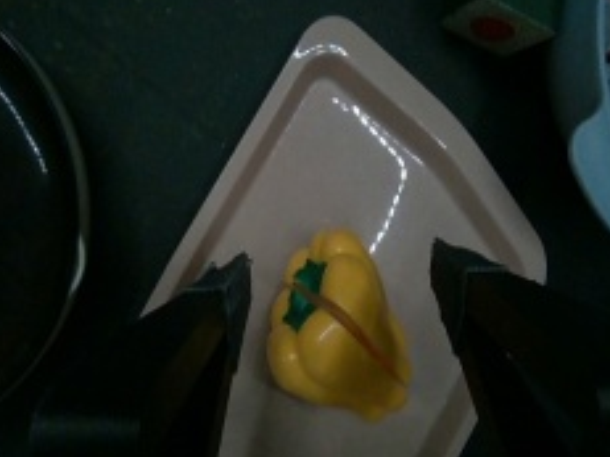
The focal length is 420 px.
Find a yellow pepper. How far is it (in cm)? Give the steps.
Position in the image: (334, 336)
Opposite edges: (271, 358), (388, 309)
Size in the image = sqrt((388 - 271)**2 + (358 - 309)**2) = 127 px
Real size ~ 5.0 cm
Depth = focal length * real size / size in the image = 420 * 5.0 / 127 = 16.5 cm
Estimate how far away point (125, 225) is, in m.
0.188
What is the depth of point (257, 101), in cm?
19.5
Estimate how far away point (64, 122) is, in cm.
15.4
